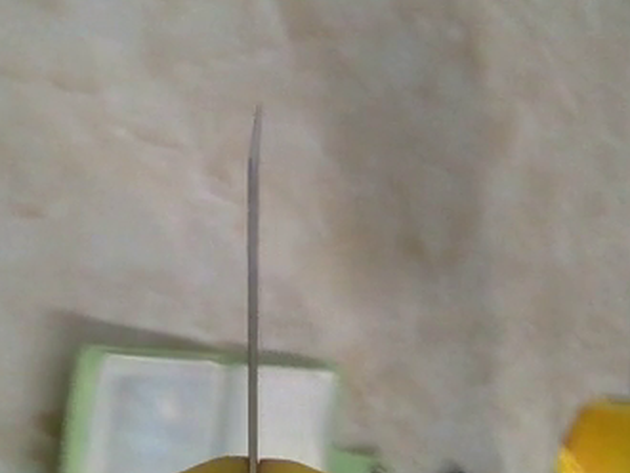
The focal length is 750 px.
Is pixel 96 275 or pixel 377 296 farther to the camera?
pixel 377 296

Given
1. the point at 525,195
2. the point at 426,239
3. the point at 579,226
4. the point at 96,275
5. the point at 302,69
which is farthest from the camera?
the point at 579,226

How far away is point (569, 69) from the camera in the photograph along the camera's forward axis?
584 millimetres

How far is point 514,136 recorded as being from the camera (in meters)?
0.510

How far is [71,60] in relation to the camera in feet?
0.803

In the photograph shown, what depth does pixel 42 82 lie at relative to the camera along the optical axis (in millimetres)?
237

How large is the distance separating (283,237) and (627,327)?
469mm

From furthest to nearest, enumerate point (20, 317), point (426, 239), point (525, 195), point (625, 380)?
point (625, 380)
point (525, 195)
point (426, 239)
point (20, 317)

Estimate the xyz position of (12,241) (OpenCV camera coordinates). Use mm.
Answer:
(-95, 2, 229)

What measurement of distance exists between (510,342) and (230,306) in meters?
0.264

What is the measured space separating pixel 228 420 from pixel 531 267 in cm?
30.6

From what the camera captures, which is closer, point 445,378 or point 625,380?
point 445,378

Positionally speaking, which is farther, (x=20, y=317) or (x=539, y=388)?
(x=539, y=388)

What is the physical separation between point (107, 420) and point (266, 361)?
0.086m

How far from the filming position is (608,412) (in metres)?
0.255

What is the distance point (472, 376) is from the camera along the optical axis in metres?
0.468

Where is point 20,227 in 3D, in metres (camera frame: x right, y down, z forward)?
(-0.094, -0.003, 0.232)

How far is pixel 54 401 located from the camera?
0.242m

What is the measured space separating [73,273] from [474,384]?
0.971 feet

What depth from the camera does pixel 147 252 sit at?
0.272m

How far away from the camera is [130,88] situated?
26.5 centimetres

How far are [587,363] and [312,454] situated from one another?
0.354m

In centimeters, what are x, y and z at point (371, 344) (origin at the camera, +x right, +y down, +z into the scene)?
(2.8, 5.4, 38.4)
